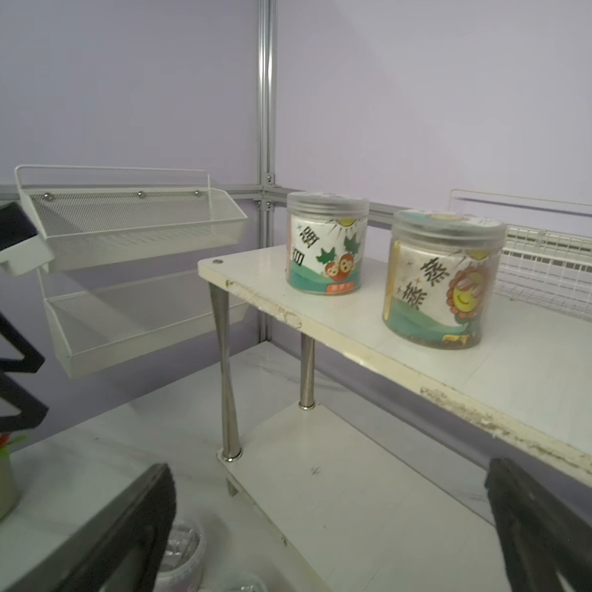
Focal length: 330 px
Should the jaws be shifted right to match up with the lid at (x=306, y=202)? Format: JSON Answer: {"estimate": false}
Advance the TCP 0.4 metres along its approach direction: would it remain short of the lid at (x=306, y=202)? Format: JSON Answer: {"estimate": false}
